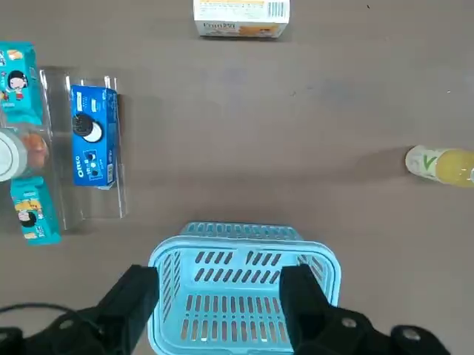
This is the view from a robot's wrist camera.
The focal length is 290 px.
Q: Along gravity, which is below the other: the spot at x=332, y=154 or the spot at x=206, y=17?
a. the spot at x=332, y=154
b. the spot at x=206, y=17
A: a
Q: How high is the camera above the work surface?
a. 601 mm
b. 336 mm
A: a
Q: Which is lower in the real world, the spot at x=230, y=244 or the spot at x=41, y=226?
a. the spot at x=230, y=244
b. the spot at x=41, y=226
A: b
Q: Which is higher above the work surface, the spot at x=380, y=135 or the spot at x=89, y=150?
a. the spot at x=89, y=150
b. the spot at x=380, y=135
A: a
